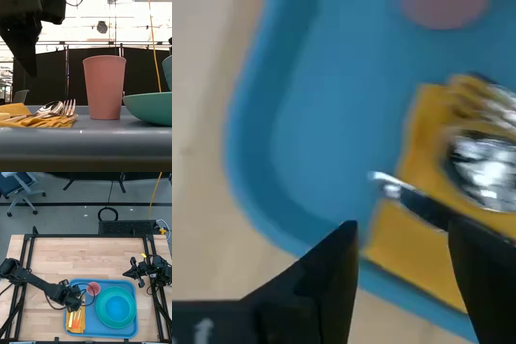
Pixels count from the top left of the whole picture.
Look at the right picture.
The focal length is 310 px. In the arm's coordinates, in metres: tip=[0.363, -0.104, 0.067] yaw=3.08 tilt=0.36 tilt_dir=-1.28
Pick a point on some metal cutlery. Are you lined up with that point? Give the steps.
Metal cutlery: at (513, 167)
Spot straight below the gripper: (405, 208)
Gap right in the image ≈ 0.057 m
Gap up in the image ≈ 0.023 m
Image right, in the arm's axes = (cos(yaw), sin(yaw)) = (cos(3.08), sin(3.08)) = (-0.998, 0.062)
Image up, in the arm's axes = (-sin(yaw), cos(yaw)) = (-0.062, -0.998)
Move = gap right × image right + gap up × image up = 0.057 × (-0.998, 0.062) + 0.023 × (-0.062, -0.998) = (-0.058, -0.019) m
Target = tip + move = (0.363, -0.104) + (-0.058, -0.019) = (0.305, -0.123) m
Distance to move = √((-0.058)² + (-0.019)²) = 0.061 m
Lined up (within 0.02 m)? 0.061 ≥ 0.02, so no
